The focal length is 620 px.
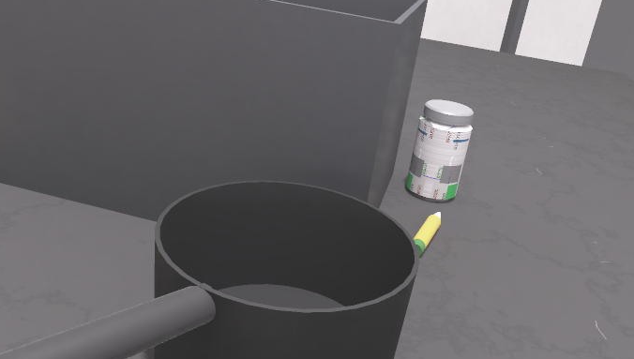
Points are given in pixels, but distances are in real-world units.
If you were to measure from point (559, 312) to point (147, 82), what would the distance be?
41.1 centimetres

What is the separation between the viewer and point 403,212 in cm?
68.4

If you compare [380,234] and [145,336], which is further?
[380,234]

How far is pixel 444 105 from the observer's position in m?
0.70

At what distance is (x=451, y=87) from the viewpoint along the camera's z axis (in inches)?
50.47

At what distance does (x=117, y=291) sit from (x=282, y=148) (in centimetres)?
17.5

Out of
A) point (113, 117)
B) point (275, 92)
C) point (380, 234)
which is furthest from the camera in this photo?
point (113, 117)

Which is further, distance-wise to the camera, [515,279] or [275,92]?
[515,279]

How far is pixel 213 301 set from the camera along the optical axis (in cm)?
33.2

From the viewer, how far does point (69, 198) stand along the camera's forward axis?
604mm

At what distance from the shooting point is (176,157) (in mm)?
558

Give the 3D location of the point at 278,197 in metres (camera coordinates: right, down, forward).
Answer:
(-0.030, 0.014, 0.480)

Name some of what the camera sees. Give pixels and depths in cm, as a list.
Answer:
- jar (440, 150): 69.2 cm
- pot (234, 336): 33.5 cm
- marker (427, 231): 61.4 cm

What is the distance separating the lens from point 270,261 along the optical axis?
1.644 ft

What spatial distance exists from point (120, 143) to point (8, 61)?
12.5 cm

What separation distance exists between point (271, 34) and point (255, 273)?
193mm

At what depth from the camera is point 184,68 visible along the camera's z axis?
0.53m

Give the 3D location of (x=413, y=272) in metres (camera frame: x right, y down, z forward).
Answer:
(0.059, 0.057, 0.378)
